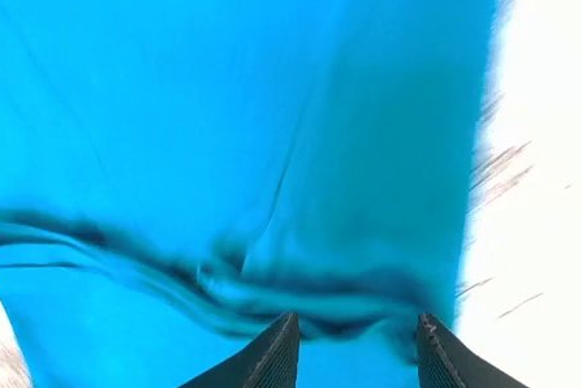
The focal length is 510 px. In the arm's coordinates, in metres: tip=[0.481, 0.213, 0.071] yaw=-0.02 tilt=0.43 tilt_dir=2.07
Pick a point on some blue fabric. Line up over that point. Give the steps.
Blue fabric: pixel (211, 137)
Spot straight below the gripper: (387, 246)
Error right in the picture ≈ -0.067 m
Error up in the picture ≈ 0.037 m
Picture right, in the arm's axes = (cos(yaw), sin(yaw)) = (cos(-0.02), sin(-0.02)) = (1.000, -0.020)
Picture up, in the arm's axes = (-sin(yaw), cos(yaw)) = (0.020, 1.000)
Move = error right × picture right + error up × picture up = -0.067 × (1.000, -0.020) + 0.037 × (0.020, 1.000) = (-0.066, 0.038) m
Target = tip + move = (0.481, 0.213) + (-0.066, 0.038) = (0.415, 0.251) m
Length of the move = √((-0.066)² + 0.038²) = 0.076 m
Already lined up (within 0.02 m)? 0.076 ≥ 0.02, so no
